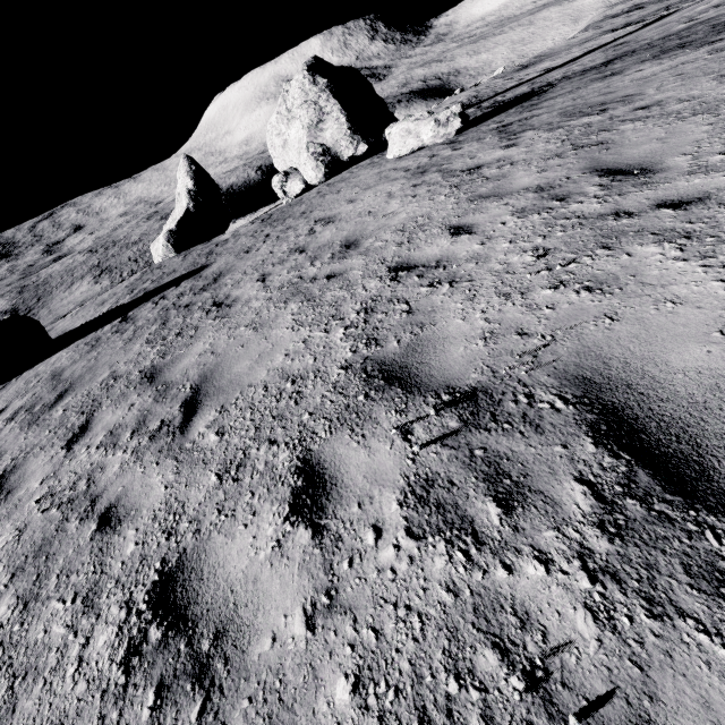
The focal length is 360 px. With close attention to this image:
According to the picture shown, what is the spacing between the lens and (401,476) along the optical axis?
2.26 meters

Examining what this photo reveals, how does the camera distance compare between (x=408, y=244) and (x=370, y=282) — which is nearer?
(x=370, y=282)

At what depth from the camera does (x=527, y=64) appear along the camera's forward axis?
44312mm

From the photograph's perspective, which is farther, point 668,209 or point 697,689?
point 668,209

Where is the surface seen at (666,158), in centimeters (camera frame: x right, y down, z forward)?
(350, -236, 418)

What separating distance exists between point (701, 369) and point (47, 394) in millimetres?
9217

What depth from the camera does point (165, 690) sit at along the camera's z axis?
1.82 meters

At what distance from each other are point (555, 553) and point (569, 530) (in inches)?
5.1

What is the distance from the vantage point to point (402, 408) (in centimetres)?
272

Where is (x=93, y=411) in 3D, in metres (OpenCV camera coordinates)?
(-3.89, 0.71, 5.24)

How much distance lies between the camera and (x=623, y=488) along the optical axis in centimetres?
172

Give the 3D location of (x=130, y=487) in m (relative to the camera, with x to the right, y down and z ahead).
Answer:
(-2.14, 1.16, 3.35)

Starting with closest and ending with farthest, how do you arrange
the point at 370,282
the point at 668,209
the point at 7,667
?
the point at 7,667 < the point at 668,209 < the point at 370,282

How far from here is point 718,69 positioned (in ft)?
19.3

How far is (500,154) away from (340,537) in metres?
7.98

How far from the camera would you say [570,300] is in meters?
2.90

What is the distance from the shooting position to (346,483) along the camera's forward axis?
7.83 ft

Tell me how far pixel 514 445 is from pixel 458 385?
2.20ft

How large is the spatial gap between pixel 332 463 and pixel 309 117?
22.2 meters

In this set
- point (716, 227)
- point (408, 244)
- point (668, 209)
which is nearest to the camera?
point (716, 227)

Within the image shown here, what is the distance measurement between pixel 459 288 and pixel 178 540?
130 inches

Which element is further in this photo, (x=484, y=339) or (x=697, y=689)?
(x=484, y=339)

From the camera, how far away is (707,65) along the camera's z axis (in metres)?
6.43
